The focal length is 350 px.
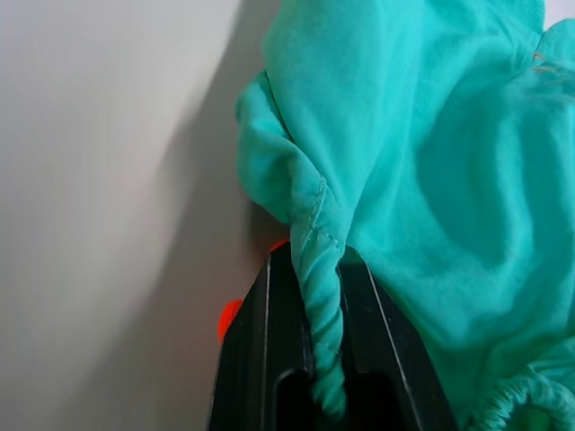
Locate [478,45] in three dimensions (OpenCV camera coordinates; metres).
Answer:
(0.073, -0.065, 0.133)

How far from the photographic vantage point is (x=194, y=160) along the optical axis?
0.10m

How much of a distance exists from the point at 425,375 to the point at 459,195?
0.219ft

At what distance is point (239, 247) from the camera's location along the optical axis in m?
0.10

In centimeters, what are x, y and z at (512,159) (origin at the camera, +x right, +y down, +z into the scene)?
(7.1, -1.8, 11.1)

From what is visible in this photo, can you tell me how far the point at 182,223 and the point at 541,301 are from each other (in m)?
0.10

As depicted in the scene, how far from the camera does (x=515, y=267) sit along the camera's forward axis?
3.85 inches

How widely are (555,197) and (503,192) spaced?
0.02m

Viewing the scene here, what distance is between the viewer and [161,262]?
3.56 inches

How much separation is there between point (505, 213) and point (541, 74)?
0.271 feet

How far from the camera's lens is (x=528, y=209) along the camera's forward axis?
106 mm

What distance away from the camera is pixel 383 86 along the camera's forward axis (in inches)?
3.38

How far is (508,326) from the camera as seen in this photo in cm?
9.3

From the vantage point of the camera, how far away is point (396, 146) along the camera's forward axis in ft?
0.33

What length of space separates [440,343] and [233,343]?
2.26 inches

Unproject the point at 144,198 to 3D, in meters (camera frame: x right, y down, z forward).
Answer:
(-0.038, -0.004, 0.092)

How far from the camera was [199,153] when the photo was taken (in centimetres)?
9.8

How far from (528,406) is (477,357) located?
0.045ft

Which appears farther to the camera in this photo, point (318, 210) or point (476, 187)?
point (476, 187)
